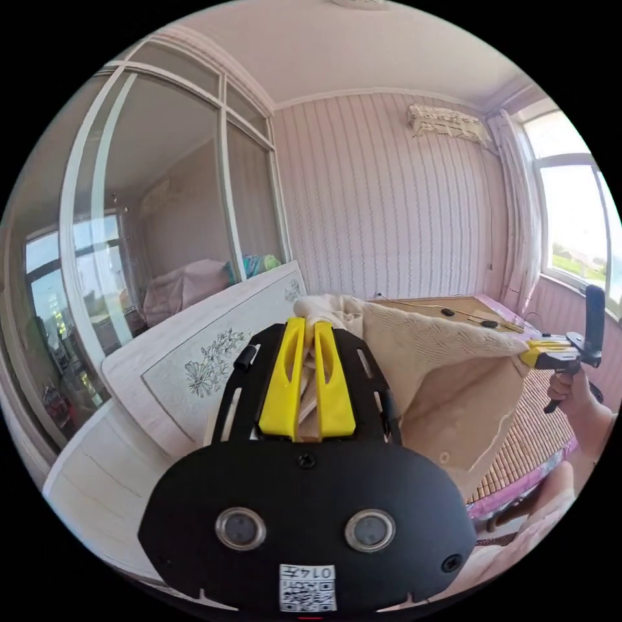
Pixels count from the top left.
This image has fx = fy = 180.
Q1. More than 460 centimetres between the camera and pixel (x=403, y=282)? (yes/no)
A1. no

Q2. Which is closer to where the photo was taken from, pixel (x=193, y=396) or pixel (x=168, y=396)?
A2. pixel (x=168, y=396)

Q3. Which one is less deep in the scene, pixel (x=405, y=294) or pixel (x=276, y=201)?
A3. pixel (x=276, y=201)

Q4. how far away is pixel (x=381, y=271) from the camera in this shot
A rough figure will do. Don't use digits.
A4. two hundred one centimetres

